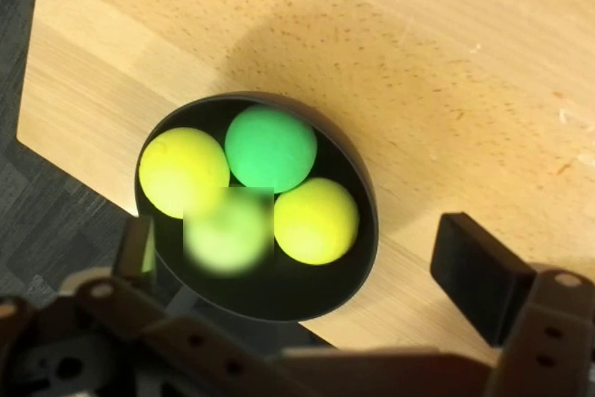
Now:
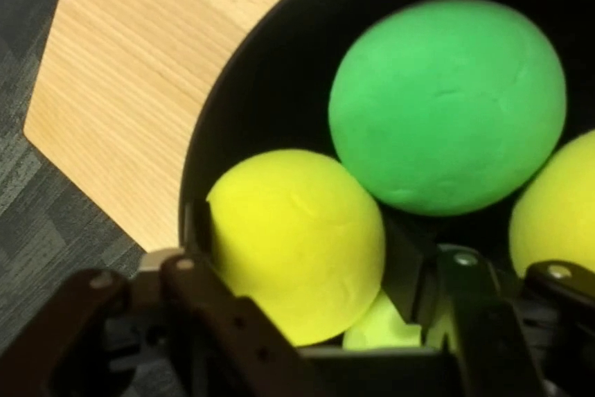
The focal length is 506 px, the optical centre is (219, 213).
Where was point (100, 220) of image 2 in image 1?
hidden
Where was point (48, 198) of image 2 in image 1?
[2, 142]
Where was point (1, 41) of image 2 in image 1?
out of view
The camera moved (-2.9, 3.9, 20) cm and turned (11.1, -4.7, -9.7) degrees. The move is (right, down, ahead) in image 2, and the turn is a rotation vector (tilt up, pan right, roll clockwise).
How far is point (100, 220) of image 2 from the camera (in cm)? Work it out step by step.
Same point in image 1: hidden, so can't triangulate
Depth by eye ~ 153.1 cm
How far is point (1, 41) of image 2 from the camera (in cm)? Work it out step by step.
Same point in image 1: out of view, so can't triangulate
Depth by eye ~ 156.6 cm
